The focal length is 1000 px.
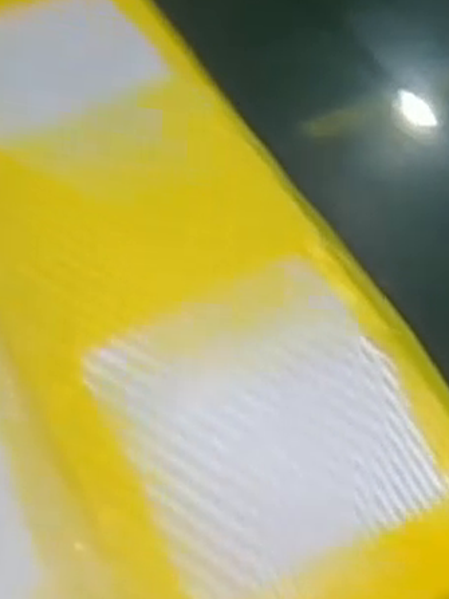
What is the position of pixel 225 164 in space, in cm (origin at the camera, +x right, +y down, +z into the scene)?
(0.2, -12.1, 90.9)

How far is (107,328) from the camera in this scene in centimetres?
80.8

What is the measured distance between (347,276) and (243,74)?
63.7 cm

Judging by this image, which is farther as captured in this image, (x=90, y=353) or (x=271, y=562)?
(x=90, y=353)

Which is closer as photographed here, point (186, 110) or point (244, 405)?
point (244, 405)

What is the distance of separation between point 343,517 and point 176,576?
0.399 feet

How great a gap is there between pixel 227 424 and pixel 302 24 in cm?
82.6

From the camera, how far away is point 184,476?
722 millimetres

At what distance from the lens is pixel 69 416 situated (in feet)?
2.501

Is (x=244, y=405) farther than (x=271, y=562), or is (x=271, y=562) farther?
(x=244, y=405)

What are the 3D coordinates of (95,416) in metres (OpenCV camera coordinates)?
(-0.096, 0.088, 0.758)

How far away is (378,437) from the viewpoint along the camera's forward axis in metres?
0.703

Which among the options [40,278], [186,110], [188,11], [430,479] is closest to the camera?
[430,479]

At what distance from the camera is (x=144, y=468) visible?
0.730 m

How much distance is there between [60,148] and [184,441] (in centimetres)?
30.2

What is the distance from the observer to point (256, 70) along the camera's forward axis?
1388 mm

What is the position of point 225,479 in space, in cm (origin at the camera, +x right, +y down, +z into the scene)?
(0.1, 12.9, 71.7)

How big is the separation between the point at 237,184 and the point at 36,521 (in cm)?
34.6

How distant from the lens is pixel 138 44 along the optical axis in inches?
38.00

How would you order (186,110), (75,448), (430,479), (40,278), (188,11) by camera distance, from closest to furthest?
(430,479) < (75,448) < (40,278) < (186,110) < (188,11)

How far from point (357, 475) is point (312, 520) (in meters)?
0.044

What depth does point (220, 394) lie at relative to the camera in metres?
0.759

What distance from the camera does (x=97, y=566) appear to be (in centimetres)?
69.6
